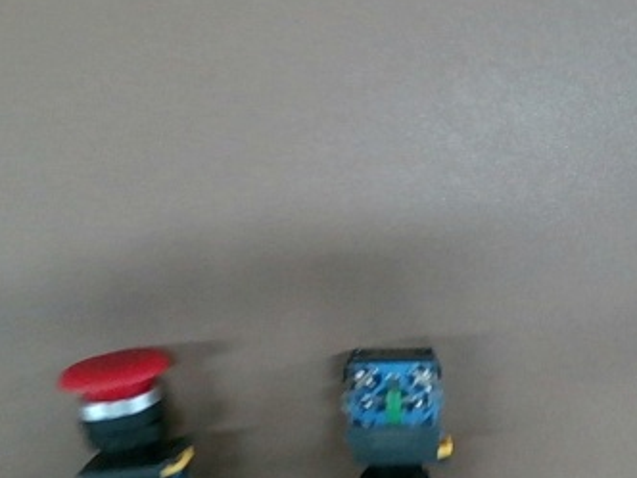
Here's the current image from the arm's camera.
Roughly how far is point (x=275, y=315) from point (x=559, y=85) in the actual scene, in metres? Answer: The distance is about 0.143 metres.
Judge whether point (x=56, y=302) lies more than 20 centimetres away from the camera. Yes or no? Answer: yes
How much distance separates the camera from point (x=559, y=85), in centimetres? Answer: I'd estimate 28.2 centimetres.
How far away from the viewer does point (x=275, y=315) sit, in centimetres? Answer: I'd say 29.9 centimetres.
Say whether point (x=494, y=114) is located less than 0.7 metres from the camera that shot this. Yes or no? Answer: yes
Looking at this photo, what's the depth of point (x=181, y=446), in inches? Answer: About 11.7 inches from the camera.
